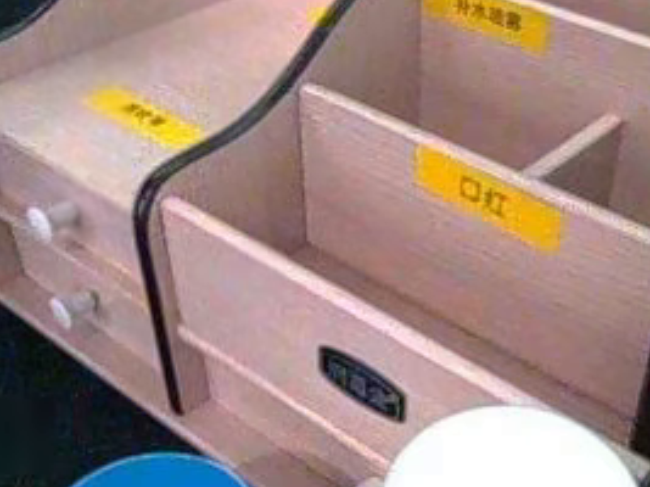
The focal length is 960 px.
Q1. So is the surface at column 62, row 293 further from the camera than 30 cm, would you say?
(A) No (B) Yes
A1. (B)

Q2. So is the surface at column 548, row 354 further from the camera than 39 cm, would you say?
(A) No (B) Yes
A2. (A)

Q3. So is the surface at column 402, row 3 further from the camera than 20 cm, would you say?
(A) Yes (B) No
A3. (A)

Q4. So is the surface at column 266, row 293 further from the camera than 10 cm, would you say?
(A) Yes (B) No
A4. (A)

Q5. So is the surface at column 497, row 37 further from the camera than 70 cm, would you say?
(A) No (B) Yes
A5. (A)

